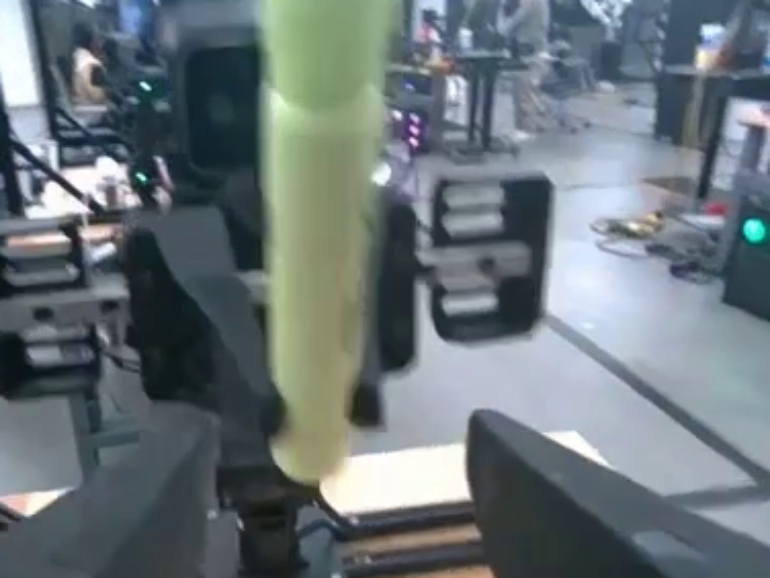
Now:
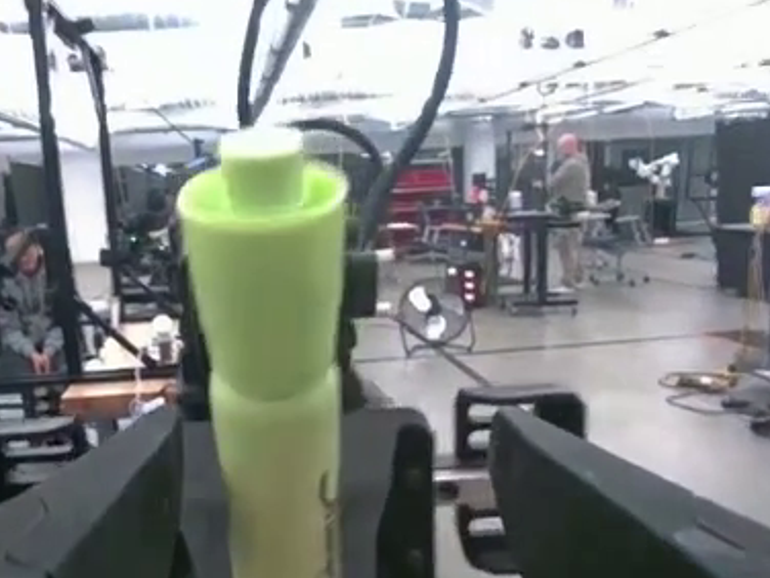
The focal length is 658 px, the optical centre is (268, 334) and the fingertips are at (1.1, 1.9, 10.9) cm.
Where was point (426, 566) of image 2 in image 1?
[408, 336]
